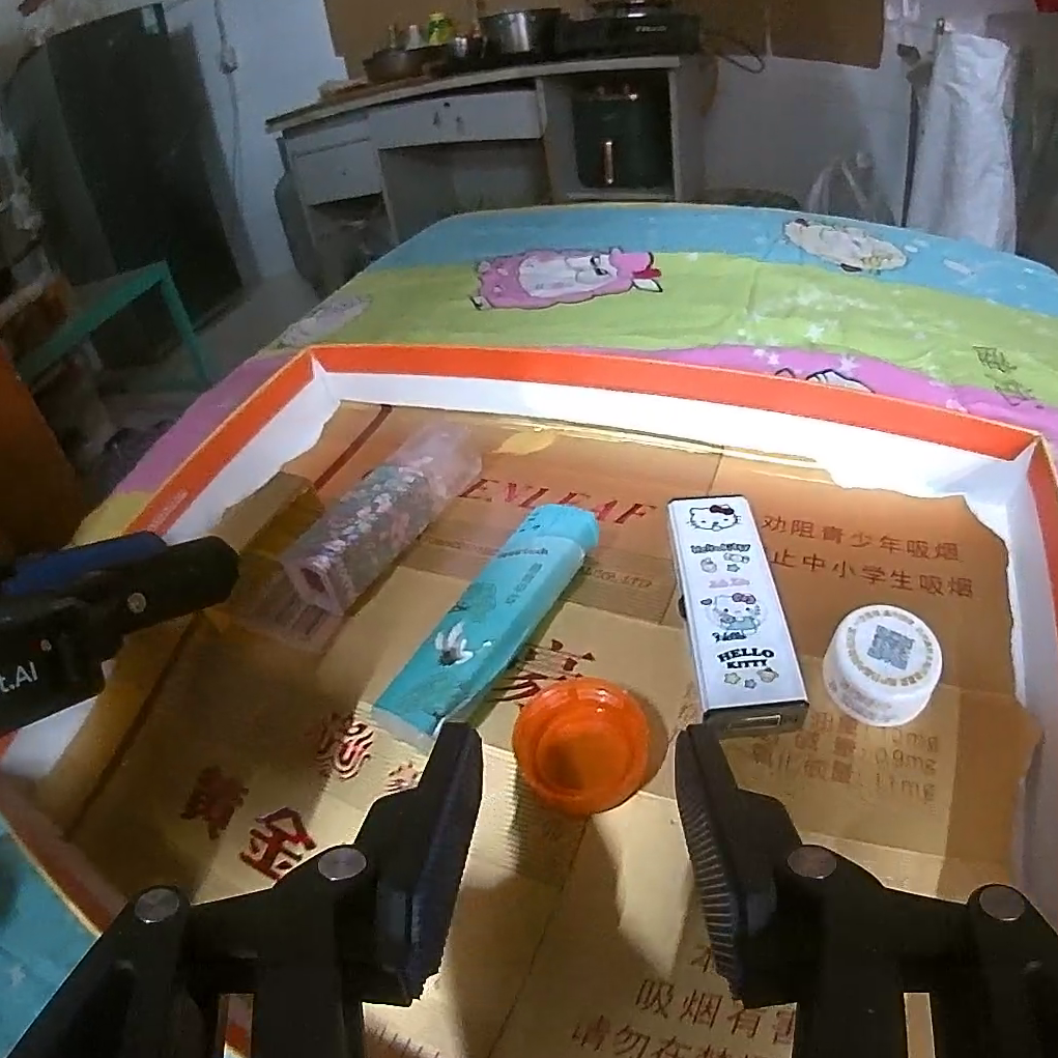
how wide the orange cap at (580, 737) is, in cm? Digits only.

3

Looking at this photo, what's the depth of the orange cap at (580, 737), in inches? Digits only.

6

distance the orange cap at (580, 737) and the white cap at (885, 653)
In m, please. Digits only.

0.08

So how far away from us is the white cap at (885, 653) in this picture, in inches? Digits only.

6

